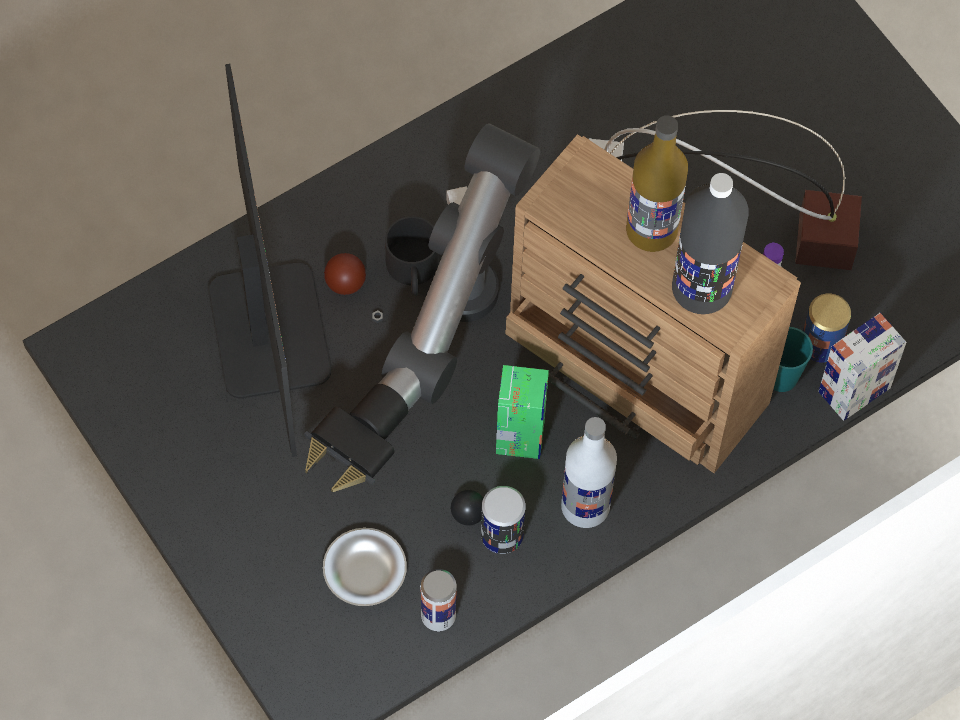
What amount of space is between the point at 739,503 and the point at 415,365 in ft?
3.88

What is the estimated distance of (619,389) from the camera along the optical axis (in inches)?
169.05

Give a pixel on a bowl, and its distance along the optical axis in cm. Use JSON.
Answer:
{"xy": [364, 566], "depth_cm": 433.2}

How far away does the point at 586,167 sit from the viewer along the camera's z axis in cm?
415.8

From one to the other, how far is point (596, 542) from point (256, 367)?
1.996ft

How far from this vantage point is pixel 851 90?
4.71 meters

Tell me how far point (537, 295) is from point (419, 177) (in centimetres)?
43.2

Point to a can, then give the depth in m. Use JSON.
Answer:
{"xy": [438, 600], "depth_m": 4.174}

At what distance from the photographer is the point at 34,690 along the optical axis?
202.03 inches

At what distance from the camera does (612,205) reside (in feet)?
13.55

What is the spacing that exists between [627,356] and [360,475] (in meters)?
0.45

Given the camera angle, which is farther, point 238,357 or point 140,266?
point 140,266

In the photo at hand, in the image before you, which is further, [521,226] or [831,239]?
[831,239]

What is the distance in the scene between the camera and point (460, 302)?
14.205 ft

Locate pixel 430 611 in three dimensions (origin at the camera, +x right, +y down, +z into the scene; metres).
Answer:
(-0.074, 0.376, 4.218)

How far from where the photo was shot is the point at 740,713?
426.1 cm

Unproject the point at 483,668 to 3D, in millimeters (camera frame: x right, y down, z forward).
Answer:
(6, 565, 5161)

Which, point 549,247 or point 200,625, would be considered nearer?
point 549,247

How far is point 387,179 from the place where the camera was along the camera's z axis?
462.8cm
